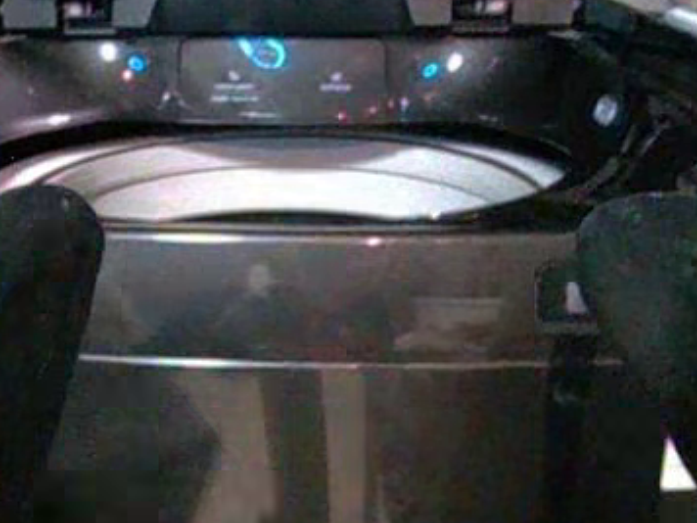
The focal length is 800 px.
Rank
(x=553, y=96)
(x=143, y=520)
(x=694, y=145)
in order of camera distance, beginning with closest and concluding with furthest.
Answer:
(x=143, y=520) < (x=694, y=145) < (x=553, y=96)

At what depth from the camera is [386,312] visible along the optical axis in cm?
26.4

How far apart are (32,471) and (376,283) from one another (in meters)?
0.188

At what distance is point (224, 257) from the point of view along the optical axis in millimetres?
261

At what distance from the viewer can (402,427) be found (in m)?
0.278

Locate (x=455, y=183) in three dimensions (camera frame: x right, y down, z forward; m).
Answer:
(0.081, -0.062, 0.630)

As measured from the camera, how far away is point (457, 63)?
2.067 ft

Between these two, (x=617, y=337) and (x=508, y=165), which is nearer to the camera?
(x=617, y=337)

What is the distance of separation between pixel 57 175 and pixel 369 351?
0.469m

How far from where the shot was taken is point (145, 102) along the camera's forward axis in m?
0.675

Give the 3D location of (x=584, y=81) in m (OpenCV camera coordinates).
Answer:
(0.158, -0.122, 0.542)

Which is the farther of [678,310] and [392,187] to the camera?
[392,187]

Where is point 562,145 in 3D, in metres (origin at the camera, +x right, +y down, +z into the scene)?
(0.147, -0.080, 0.560)

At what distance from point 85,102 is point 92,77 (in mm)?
23

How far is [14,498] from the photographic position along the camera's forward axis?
0.242ft

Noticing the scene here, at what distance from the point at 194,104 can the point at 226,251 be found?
17.49 inches

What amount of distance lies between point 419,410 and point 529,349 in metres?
0.042

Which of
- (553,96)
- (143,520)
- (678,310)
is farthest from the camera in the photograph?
(553,96)

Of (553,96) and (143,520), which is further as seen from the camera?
(553,96)

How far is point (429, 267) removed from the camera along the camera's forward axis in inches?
10.30

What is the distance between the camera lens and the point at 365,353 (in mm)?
266

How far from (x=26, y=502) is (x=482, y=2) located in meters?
0.603

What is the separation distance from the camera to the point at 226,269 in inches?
10.30
